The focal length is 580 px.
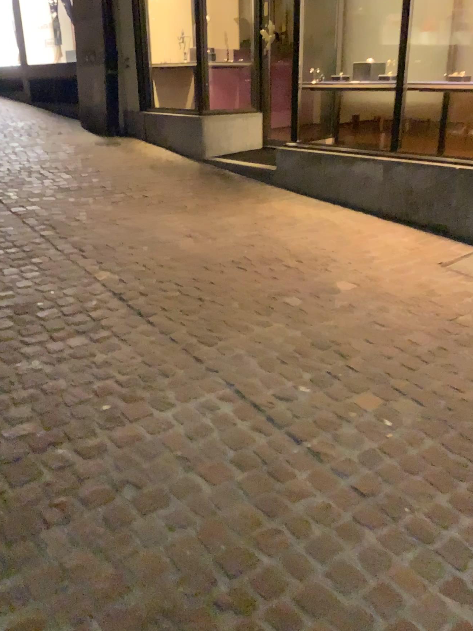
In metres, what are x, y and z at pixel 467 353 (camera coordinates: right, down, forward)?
(1.06, 0.18, 2.65)

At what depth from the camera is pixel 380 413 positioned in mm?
2219

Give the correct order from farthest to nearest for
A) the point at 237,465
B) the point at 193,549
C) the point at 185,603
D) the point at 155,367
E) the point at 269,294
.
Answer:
the point at 269,294 → the point at 155,367 → the point at 237,465 → the point at 193,549 → the point at 185,603

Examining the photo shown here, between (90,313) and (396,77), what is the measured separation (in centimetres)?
298

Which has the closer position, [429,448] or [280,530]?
[280,530]

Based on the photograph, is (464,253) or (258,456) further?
(464,253)

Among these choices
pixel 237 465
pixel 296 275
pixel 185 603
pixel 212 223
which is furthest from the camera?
pixel 212 223

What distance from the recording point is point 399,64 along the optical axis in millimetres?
4242

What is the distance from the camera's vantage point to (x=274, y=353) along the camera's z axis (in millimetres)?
2581

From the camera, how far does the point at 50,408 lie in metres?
2.13

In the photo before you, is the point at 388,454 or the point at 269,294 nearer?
the point at 388,454

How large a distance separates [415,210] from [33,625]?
3.80 m

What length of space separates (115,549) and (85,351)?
1106 mm

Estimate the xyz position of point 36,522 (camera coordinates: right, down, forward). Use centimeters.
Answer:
(-57, 59, 166)

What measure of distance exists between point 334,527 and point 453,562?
34 centimetres

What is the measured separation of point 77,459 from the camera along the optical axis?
74.8 inches

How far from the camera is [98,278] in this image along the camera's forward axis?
3.26 meters

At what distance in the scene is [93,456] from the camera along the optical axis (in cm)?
192

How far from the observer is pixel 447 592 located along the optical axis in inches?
59.8

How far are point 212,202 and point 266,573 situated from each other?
11.7 ft

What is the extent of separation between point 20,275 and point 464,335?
2.38 m

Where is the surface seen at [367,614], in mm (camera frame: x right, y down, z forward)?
(327, 747, 1447)

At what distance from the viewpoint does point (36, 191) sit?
4726 mm
